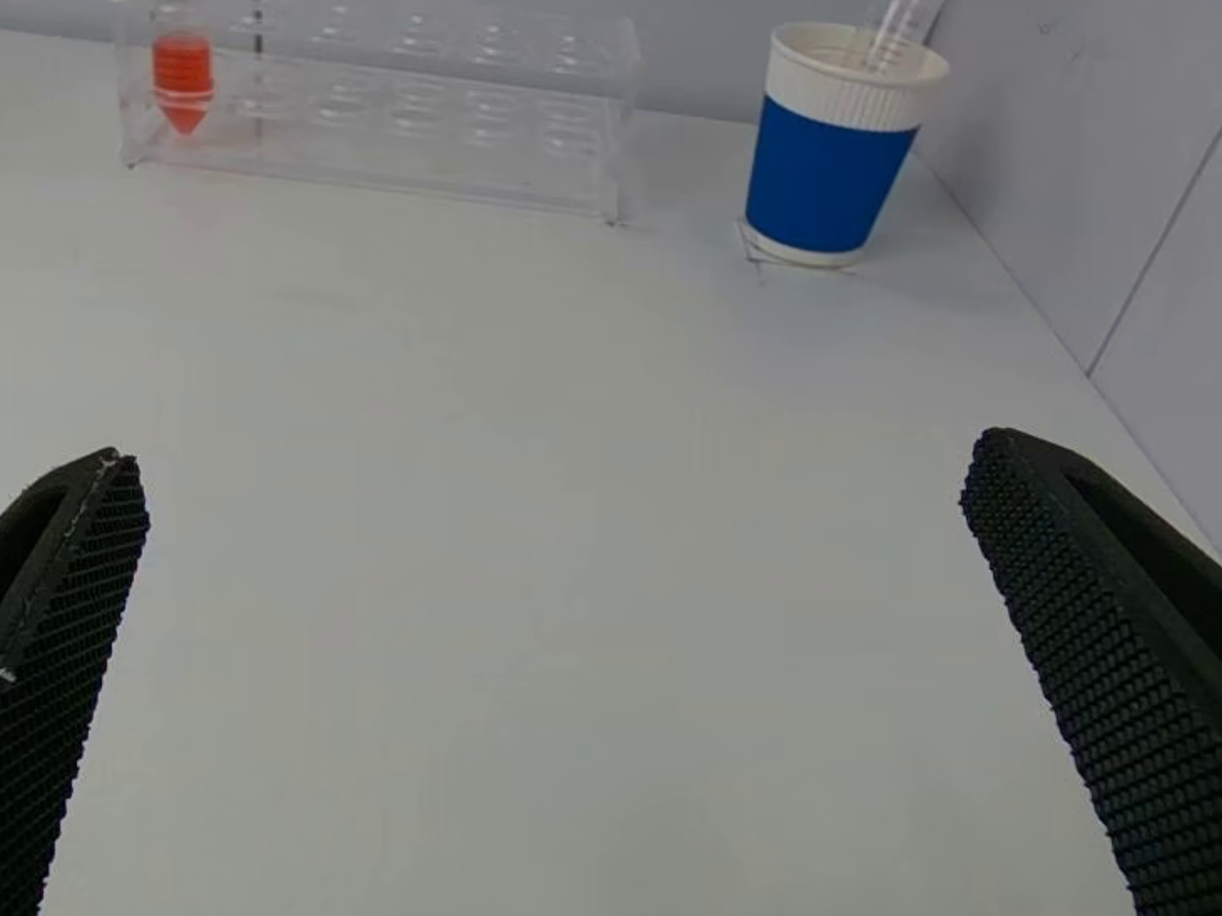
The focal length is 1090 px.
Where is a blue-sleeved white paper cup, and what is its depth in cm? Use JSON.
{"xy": [838, 114], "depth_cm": 45.4}
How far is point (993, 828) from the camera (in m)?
0.264
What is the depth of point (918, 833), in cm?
26.0
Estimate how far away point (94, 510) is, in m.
0.110
